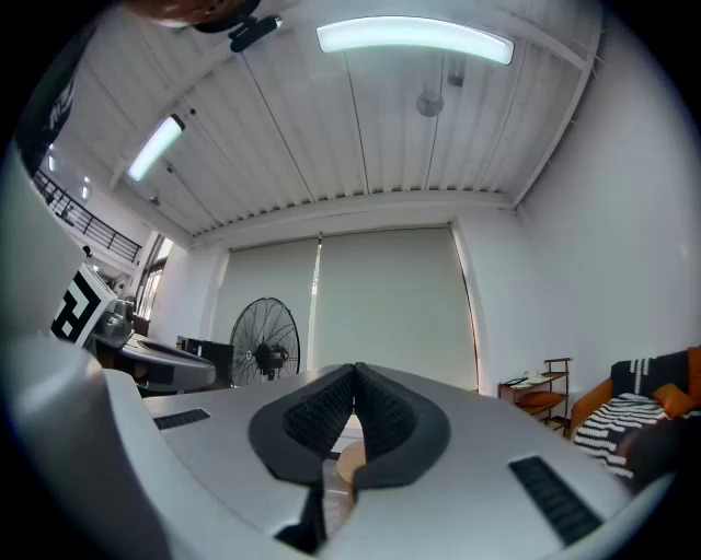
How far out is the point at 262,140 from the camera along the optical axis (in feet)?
4.49

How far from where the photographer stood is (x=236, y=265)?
2.56 m

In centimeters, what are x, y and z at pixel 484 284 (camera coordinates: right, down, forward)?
(143.8, 5.7, 154.6)

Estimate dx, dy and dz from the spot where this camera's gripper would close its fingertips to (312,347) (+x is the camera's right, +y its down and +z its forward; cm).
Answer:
(-46.9, 74.1, 173.5)

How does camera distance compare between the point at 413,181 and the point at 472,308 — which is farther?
the point at 413,181

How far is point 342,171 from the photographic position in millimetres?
1831

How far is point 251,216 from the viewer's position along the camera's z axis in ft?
8.11

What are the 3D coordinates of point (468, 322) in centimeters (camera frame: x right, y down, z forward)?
(130.6, 48.3, 164.3)

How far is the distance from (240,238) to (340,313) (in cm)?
222.9

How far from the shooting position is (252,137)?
1308 millimetres

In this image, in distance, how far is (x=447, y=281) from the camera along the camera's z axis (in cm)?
186.2

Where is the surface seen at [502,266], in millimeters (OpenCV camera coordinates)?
(1755, -159, 1573)

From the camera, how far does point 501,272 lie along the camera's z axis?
1551 millimetres

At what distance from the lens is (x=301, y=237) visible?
8.189 feet

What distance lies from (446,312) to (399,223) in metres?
1.33

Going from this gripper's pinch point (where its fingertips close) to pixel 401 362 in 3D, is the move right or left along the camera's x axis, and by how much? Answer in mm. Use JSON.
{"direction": "right", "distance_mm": 518}

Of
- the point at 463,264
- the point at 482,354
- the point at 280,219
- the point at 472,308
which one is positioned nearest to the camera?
the point at 482,354

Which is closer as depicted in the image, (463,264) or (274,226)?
(463,264)

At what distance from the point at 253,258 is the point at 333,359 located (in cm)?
206.3

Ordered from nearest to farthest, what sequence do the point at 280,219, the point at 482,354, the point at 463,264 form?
the point at 482,354 < the point at 463,264 < the point at 280,219

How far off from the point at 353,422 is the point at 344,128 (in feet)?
9.74

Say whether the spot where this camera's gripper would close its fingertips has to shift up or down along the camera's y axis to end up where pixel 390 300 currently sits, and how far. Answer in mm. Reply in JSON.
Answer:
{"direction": "down", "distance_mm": 186}

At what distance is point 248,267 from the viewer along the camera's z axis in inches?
97.79

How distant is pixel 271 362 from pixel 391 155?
7.620 feet

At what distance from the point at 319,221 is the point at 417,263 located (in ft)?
4.80

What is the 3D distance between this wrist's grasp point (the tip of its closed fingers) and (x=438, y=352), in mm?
1895
